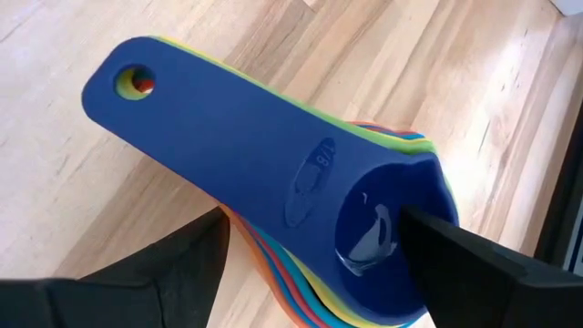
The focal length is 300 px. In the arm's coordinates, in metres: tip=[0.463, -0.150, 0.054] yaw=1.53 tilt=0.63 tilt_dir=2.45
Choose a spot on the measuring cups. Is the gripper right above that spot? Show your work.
Measuring cups: at (272, 173)
Where the gripper would land: (317, 216)
Offset right in the picture ≈ -0.026 m
Offset up in the picture ≈ 0.013 m
Picture right, in the arm's axes = (cos(yaw), sin(yaw)) = (cos(1.53), sin(1.53)) = (0.041, 0.999)
Picture up, in the arm's axes = (-sin(yaw), cos(yaw)) = (-0.999, 0.041)
Move = offset right × picture right + offset up × picture up = -0.026 × (0.041, 0.999) + 0.013 × (-0.999, 0.041) = (-0.014, -0.025) m
Goal = tip + move = (0.463, -0.150) + (-0.014, -0.025) = (0.449, -0.175) m
Distance to move = √((-0.014)² + (-0.025)²) = 0.029 m
Lined up (within 0.02 m)? 0.029 ≥ 0.02, so no
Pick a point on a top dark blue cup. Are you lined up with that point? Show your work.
Top dark blue cup: at (365, 227)
Where the gripper would land: (317, 216)
Offset right in the picture ≈ 0.012 m
Offset up in the picture ≈ -0.004 m
Picture right, in the arm's axes = (cos(yaw), sin(yaw)) = (cos(1.53), sin(1.53)) = (0.041, 0.999)
Picture up, in the arm's axes = (-sin(yaw), cos(yaw)) = (-0.999, 0.041)
Move = offset right × picture right + offset up × picture up = 0.012 × (0.041, 0.999) + (-0.004) × (-0.999, 0.041) = (0.004, 0.012) m
Goal = tip + move = (0.463, -0.150) + (0.004, 0.012) = (0.467, -0.138) m
Distance to move = √(0.004² + 0.012²) = 0.013 m
Lined up (within 0.02 m)? 0.013 < 0.02, so yes
